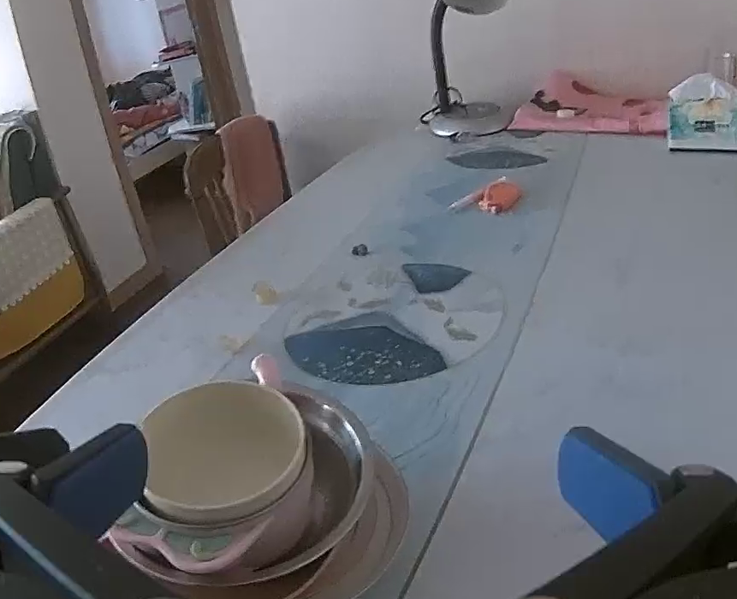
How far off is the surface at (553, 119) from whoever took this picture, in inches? 49 in
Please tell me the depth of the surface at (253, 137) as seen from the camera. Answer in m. 1.64 m
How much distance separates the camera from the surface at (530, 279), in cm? 73 cm
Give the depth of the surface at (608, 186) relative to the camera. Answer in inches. 37 in
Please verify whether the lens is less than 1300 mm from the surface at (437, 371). yes
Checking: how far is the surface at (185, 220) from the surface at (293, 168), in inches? 72 in
